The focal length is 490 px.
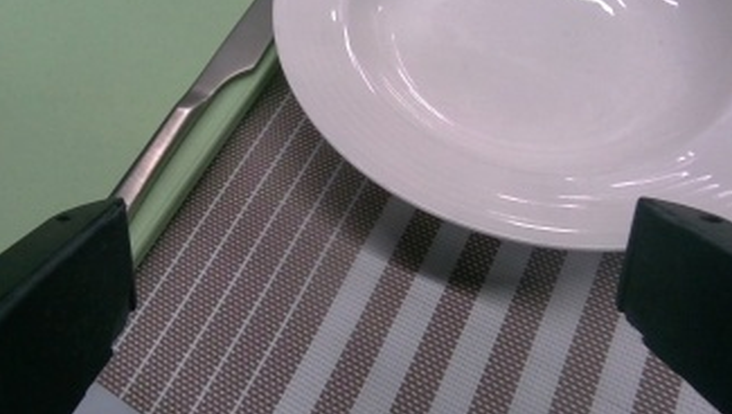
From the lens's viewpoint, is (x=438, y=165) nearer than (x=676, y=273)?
No

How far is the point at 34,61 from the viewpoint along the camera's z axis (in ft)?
0.750

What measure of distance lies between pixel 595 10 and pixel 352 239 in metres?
0.152

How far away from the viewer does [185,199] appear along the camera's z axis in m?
0.199

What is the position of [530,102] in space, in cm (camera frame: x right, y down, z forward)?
(6.7, -4.3, 20.6)

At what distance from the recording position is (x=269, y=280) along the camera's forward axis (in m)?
0.185

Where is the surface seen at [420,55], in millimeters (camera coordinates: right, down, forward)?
(23, -67, 215)

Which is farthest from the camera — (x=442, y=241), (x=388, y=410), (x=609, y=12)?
(x=609, y=12)

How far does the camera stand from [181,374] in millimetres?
172

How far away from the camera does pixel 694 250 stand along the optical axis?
79mm

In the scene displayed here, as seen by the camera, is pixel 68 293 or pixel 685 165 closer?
pixel 68 293

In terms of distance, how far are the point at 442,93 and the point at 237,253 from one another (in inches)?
4.22

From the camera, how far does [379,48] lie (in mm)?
212

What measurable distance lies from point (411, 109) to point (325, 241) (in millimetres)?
65

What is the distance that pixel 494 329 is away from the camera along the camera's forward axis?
0.177 metres

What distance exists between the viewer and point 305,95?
0.179 metres

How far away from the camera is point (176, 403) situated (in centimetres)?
16.8

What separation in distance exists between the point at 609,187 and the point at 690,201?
25mm

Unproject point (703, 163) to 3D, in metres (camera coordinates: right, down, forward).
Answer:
(0.114, -0.015, 0.174)

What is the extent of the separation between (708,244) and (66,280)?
94 mm

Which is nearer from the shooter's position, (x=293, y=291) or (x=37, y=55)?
(x=293, y=291)

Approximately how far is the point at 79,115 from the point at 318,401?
6.53 inches

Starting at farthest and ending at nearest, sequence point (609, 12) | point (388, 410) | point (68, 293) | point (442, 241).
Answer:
1. point (609, 12)
2. point (442, 241)
3. point (388, 410)
4. point (68, 293)
